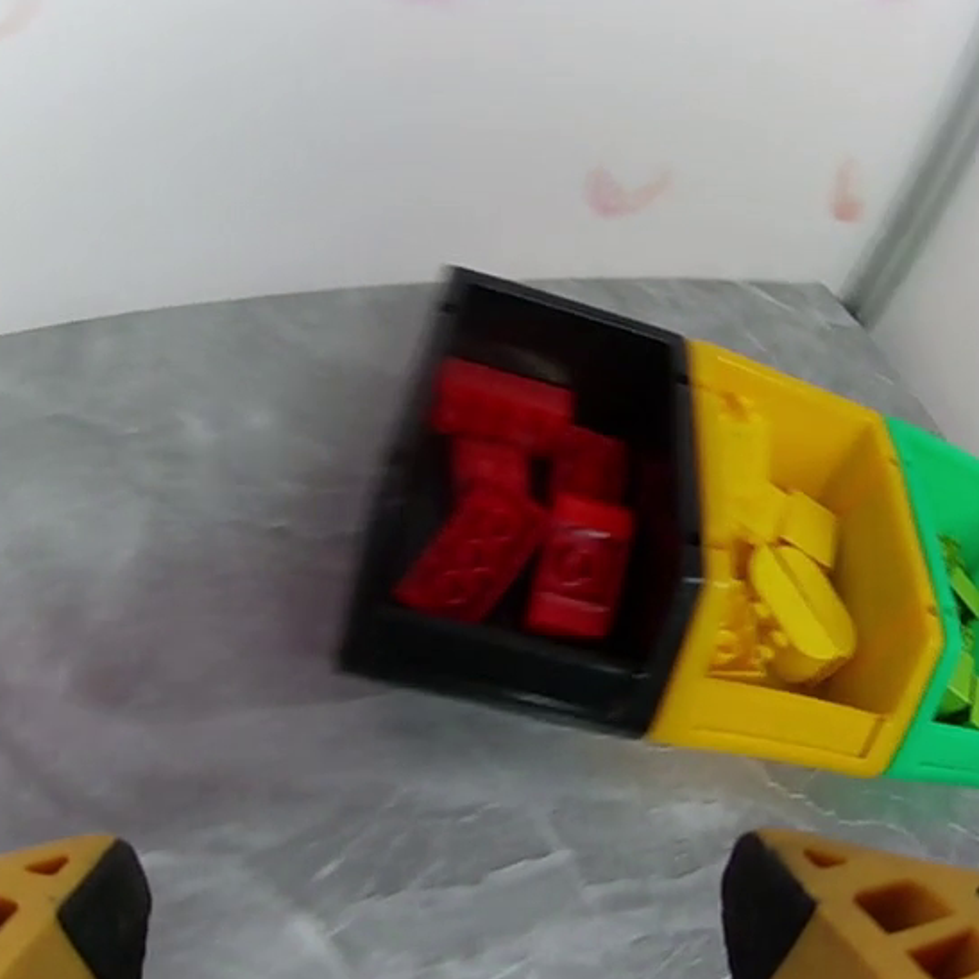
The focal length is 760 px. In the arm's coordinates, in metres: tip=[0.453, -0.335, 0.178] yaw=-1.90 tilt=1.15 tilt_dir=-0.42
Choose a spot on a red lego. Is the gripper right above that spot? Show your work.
Red lego: pixel (577, 591)
Where the gripper would land: (344, 952)
Error right in the image ≈ 0.082 m
Error up in the image ≈ 0.139 m
Image right, in the arm's axes = (cos(yaw), sin(yaw)) = (cos(-1.90), sin(-1.90)) = (-0.323, -0.946)
Image up, in the arm's axes = (-sin(yaw), cos(yaw)) = (0.946, -0.323)
Move = error right × image right + error up × image up = 0.082 × (-0.323, -0.946) + 0.139 × (0.946, -0.323) = (0.105, -0.122) m
Target = tip + move = (0.453, -0.335) + (0.105, -0.122) = (0.558, -0.457) m
Distance to move = √(0.105² + (-0.122)²) = 0.161 m
Lined up (within 0.02 m)? 0.161 ≥ 0.02, so no
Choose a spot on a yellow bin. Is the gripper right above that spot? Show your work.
Yellow bin: pixel (829, 448)
Where the gripper would land: (344, 952)
Error right in the image ≈ 0.232 m
Error up in the image ≈ 0.225 m
Image right, in the arm's axes = (cos(yaw), sin(yaw)) = (cos(-1.90), sin(-1.90)) = (-0.323, -0.946)
Image up, in the arm's axes = (-sin(yaw), cos(yaw)) = (0.946, -0.323)
Move = error right × image right + error up × image up = 0.232 × (-0.323, -0.946) + 0.225 × (0.946, -0.323) = (0.138, -0.292) m
Target = tip + move = (0.453, -0.335) + (0.138, -0.292) = (0.591, -0.627) m
Distance to move = √(0.138² + (-0.292)²) = 0.323 m
Lined up (within 0.02 m)? 0.323 ≥ 0.02, so no
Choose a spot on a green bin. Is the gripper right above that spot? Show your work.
Green bin: pixel (963, 498)
Where the gripper would land: (344, 952)
Error right in the image ≈ 0.336 m
Error up in the image ≈ 0.206 m
Image right, in the arm's axes = (cos(yaw), sin(yaw)) = (cos(-1.90), sin(-1.90)) = (-0.323, -0.946)
Image up, in the arm's axes = (-sin(yaw), cos(yaw)) = (0.946, -0.323)
Move = error right × image right + error up × image up = 0.336 × (-0.323, -0.946) + 0.206 × (0.946, -0.323) = (0.086, -0.384) m
Target = tip + move = (0.453, -0.335) + (0.086, -0.384) = (0.539, -0.719) m
Distance to move = √(0.086² + (-0.384)²) = 0.394 m
Lined up (within 0.02 m)? 0.394 ≥ 0.02, so no
